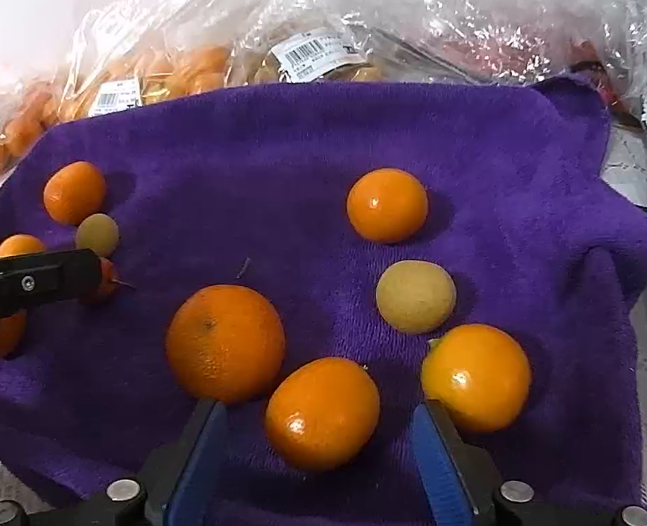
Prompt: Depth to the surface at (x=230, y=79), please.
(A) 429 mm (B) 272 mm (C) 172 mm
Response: B

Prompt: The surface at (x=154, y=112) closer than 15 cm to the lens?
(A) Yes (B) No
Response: B

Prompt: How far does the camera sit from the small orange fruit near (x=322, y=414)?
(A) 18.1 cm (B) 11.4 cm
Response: B

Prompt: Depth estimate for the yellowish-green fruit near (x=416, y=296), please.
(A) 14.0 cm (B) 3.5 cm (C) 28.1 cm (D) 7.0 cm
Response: A

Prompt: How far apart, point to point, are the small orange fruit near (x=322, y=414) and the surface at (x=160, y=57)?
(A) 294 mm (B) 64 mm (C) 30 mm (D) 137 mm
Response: A

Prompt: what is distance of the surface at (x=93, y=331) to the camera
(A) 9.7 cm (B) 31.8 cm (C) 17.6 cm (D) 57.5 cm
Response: C

